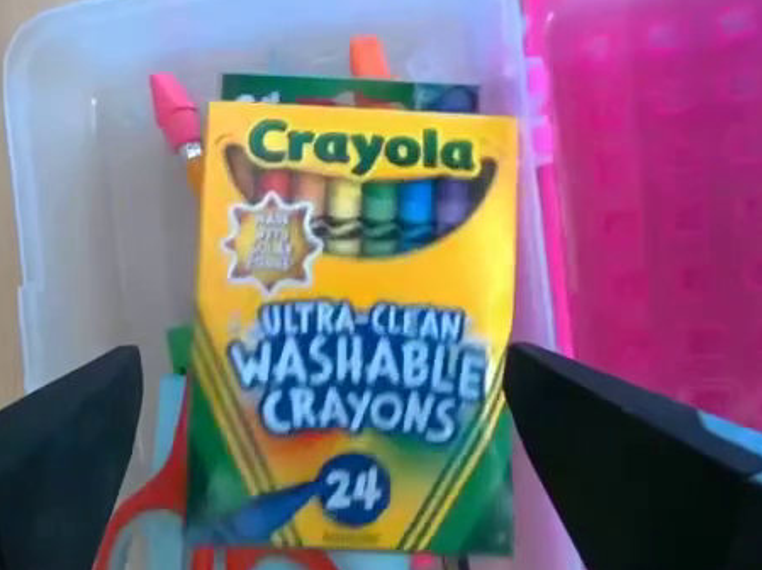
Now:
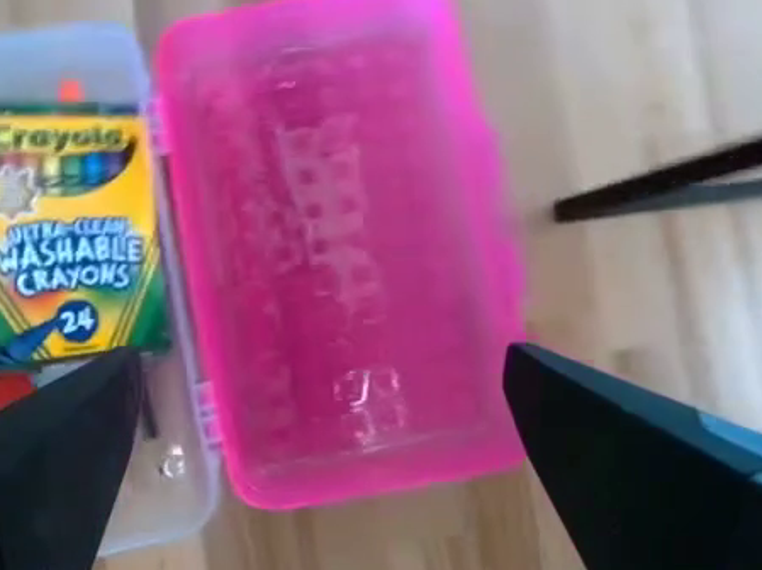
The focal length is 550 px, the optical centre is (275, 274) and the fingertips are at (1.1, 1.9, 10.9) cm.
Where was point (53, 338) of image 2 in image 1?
[309, 513]
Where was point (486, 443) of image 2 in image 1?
out of view
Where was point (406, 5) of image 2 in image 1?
out of view
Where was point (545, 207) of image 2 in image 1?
out of view
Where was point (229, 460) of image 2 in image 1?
out of view
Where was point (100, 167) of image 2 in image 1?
[429, 209]
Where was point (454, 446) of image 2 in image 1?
out of view
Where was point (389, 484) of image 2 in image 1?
out of view
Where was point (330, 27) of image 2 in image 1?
out of view
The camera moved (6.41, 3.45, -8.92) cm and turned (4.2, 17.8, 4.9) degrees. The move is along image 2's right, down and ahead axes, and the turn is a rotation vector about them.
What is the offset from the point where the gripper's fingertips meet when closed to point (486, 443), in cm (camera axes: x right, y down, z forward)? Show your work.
In image 1: out of view, so can't triangulate
Depth by eye: about 26.5 cm
Right of the camera = (x - centre x) * depth / focal length = (486 - 275) * 26.5 / 550 = 10.2 cm
Down from the camera = (y - centre y) * depth / focal length = (443 - 274) * 26.5 / 550 = 8.1 cm
From the fingertips = (right, down, depth) - fingertips = (10.2, 8.1, 26.5) - (1.1, 1.9, 10.9) = (9.1, 6.2, 15.6) cm
Between the fingers? no
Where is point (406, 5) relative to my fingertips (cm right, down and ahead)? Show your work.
In image 1: out of view, so can't triangulate
Depth by eye: about 25.5 cm
Right of the camera = (x - centre x) * depth / focal length = (406 - 275) * 25.5 / 550 = 6.1 cm
Down from the camera = (y - centre y) * depth / focal length = (5 - 274) * 25.5 / 550 = -12.5 cm
From the fingertips = (right, down, depth) - fingertips = (6.1, -12.5, 25.5) - (1.1, 1.9, 10.9) = (5.0, -14.4, 14.6) cm
Between the fingers? no
